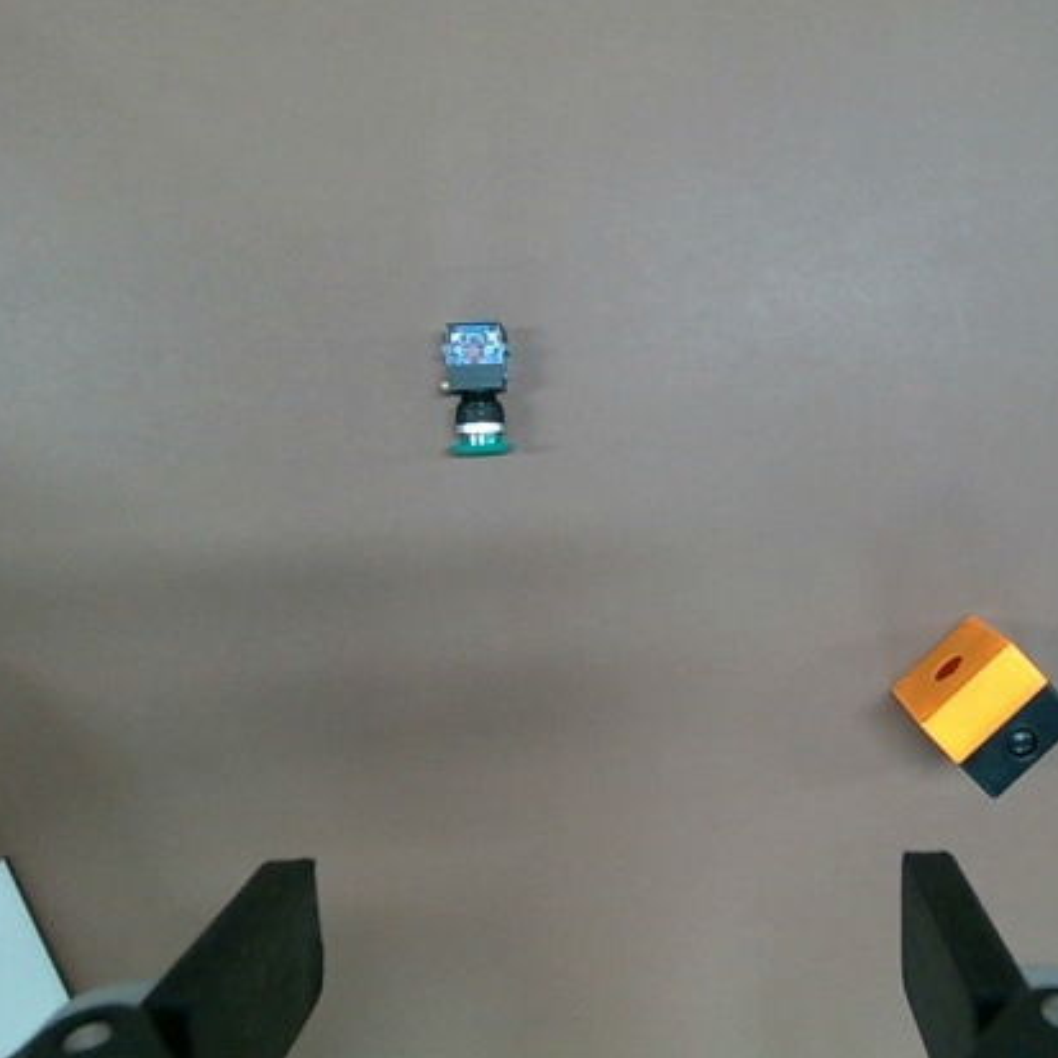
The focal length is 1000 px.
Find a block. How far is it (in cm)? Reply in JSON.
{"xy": [974, 692], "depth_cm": 57.4}
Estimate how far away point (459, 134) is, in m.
0.598
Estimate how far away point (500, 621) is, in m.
0.637
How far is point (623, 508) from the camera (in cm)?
63.0
